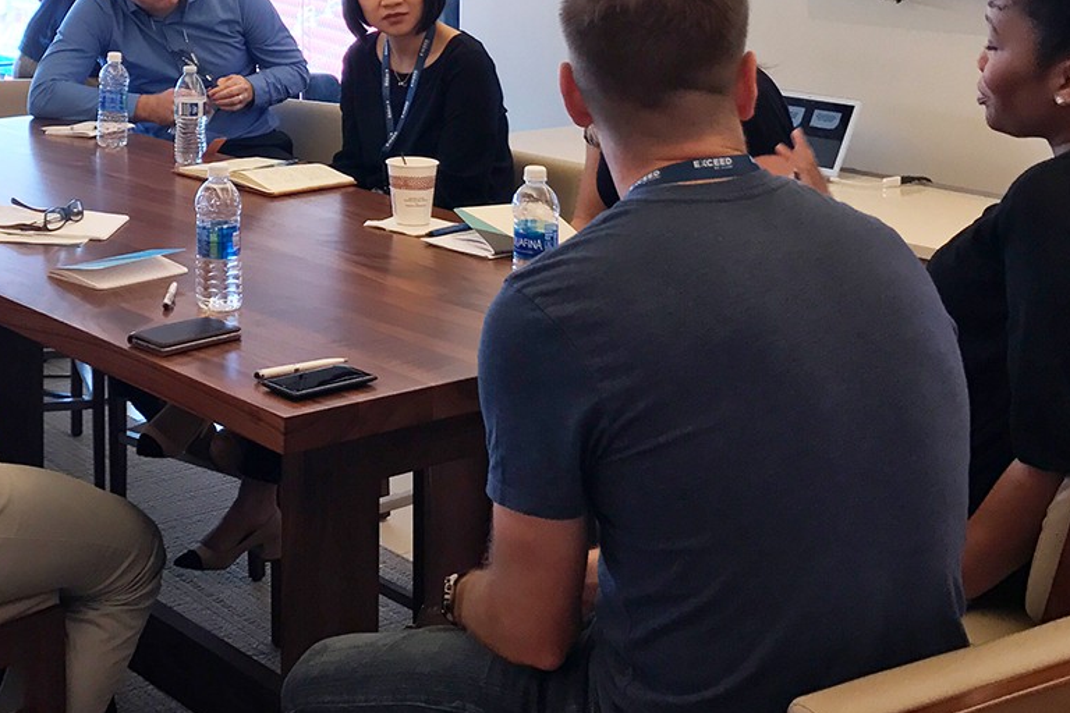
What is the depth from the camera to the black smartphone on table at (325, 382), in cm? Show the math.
Edge pixels: (269, 392), (370, 372)
Real size across the line of sight ≈ 13.2 cm
Size in pixels = √((370 − 269)² + (392 − 372)²) = 103 px
Focal length ≈ 1590 px
Distance from the camera = focal length × real size ÷ size in pixels = 1590 × 13.2 ÷ 103 = 203.8 cm
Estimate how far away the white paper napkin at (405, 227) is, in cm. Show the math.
Edge pixels: (363, 225), (458, 229)
Real size across the line of sight ≈ 18.2 cm
Size in pixels = √((458 − 363)² + (229 − 225)²) = 95 px
Distance from the camera = focal length × real size ÷ size in pixels = 1590 × 18.2 ÷ 95 = 304.6 cm
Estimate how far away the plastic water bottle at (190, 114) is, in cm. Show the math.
Edge pixels: (189, 61), (191, 165)
Real size across the line of sight ≈ 25.1 cm
Size in pixels = √((191 − 189)² + (165 − 61)²) = 104 px
Distance from the camera = focal length × real size ÷ size in pixels = 1590 × 25.1 ÷ 104 = 383.7 cm
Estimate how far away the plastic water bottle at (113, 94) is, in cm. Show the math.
Edge pixels: (113, 51), (113, 148)
Real size across the line of sight ≈ 24.8 cm
Size in pixels = 148 − 51 = 97 px
Distance from the camera = focal length × real size ÷ size in pixels = 1590 × 24.8 ÷ 97 = 406.5 cm
